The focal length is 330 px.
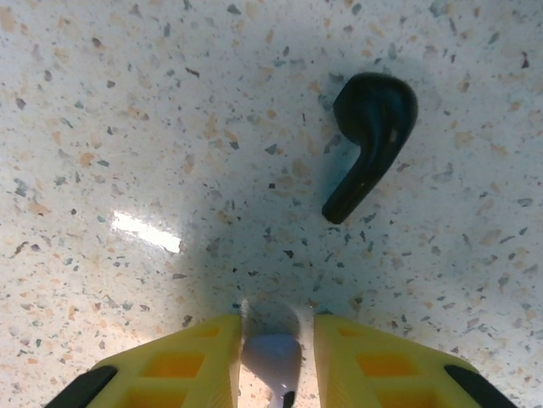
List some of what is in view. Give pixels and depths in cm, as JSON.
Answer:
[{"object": "black earbud", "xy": [371, 136], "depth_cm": 6.5}, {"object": "lilac earbud", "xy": [271, 357], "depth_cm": 8.6}]

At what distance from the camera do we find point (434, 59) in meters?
0.069

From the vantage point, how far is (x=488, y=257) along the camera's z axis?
0.084 metres

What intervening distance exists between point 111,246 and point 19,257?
0.087 ft

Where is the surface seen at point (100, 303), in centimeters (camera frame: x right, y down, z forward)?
(-4.8, 2.7, 9.2)

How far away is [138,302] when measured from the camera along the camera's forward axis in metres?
0.091

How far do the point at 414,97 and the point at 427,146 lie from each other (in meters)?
0.015

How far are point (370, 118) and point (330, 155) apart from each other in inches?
0.58

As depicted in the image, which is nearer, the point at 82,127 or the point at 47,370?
the point at 82,127

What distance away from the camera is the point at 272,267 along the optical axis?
8.6 centimetres

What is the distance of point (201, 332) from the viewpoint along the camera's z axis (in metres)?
0.078

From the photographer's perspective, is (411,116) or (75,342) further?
(75,342)

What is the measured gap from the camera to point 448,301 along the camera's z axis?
0.088 meters

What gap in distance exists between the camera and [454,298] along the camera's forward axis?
0.088 meters

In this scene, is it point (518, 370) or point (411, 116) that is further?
point (518, 370)

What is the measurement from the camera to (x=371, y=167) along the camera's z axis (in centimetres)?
6.6

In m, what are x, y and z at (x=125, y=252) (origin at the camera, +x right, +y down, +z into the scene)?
(-0.038, 0.012, 0.086)

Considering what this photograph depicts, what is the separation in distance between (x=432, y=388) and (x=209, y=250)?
56 mm
